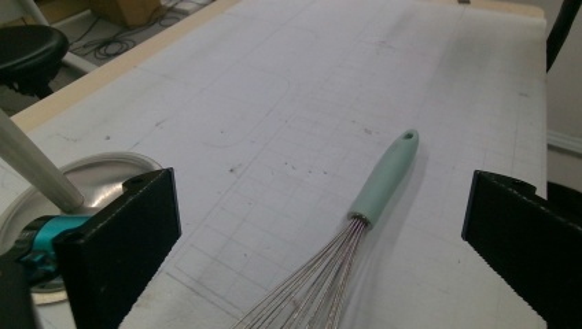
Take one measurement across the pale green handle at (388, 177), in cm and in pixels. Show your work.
Physical span ≈ 2.3 cm
Opposite edges: (373, 168), (398, 183)
Span in pixels = sqrt((398 - 373)^2 + (183 - 168)^2) = 29 px
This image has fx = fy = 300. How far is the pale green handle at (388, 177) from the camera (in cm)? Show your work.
Depth = focal length * physical span / span in pixels = 300 * 2.3 / 29 = 23.8 cm
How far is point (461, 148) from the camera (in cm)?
29.4
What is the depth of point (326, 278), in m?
0.215
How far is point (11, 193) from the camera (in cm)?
27.9
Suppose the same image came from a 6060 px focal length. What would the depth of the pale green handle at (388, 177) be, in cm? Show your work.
Depth = focal length * physical span / span in pixels = 6060 * 2.3 / 29 = 480.6 cm
